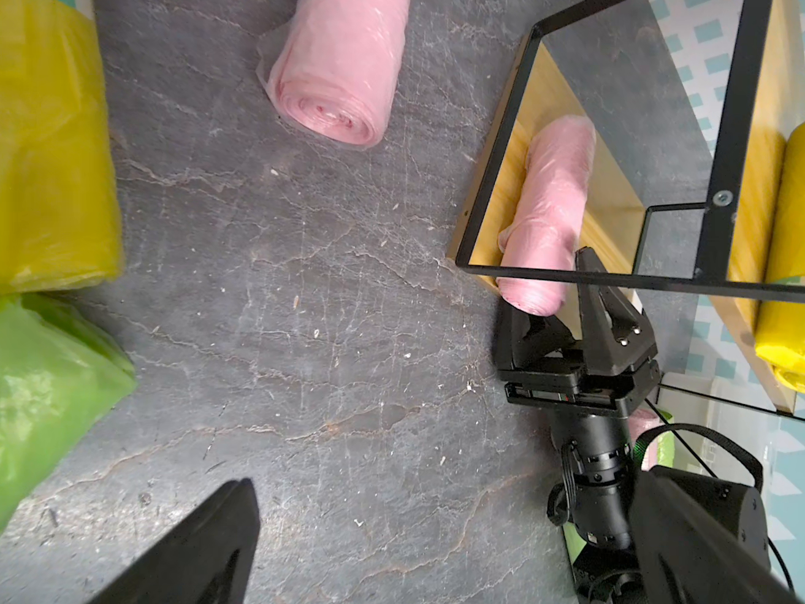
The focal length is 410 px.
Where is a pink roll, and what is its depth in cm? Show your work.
Position in the image: (329, 82)
Edges: (296, 12), (404, 34)
Size in pixels = √((404 - 296)² + (34 - 12)²) = 110 px
True size ≈ 5.4 cm
Depth = focal length × true size / size in pixels = 410 × 5.4 / 110 = 20.1 cm
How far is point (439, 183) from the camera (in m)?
0.298
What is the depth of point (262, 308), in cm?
21.7
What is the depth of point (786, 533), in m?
0.605
